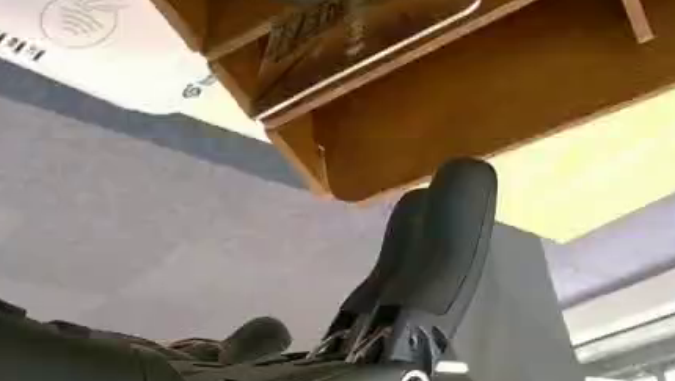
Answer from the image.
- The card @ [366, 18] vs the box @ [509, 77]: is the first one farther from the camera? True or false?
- False
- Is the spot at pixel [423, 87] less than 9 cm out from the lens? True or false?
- False
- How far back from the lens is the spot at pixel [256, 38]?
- 19.0 cm
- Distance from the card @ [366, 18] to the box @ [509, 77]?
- 5.5 cm
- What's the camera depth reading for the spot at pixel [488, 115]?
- 18.9 cm
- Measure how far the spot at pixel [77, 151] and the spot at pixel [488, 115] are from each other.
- 163.0 cm
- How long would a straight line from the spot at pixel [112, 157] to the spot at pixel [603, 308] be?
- 262.3 cm
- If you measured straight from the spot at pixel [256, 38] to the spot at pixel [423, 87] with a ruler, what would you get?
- 5.1 cm
